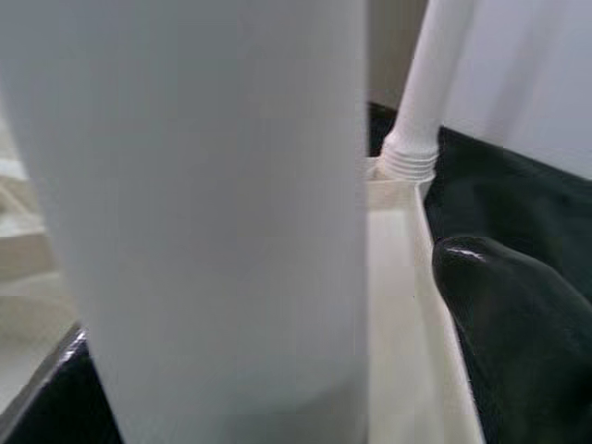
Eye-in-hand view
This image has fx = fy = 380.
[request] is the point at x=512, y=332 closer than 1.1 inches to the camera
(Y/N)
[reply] N
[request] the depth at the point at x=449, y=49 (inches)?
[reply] Roughly 12.5 inches from the viewpoint.
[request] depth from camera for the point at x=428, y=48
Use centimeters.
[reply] 32.4 centimeters from the camera.
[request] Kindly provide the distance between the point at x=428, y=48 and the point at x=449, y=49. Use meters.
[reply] My estimate is 0.017 meters.
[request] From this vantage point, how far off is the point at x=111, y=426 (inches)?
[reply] The camera is 2.6 inches from the point at x=111, y=426.
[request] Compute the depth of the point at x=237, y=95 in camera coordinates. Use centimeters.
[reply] Somewhere near 4.5 centimeters.
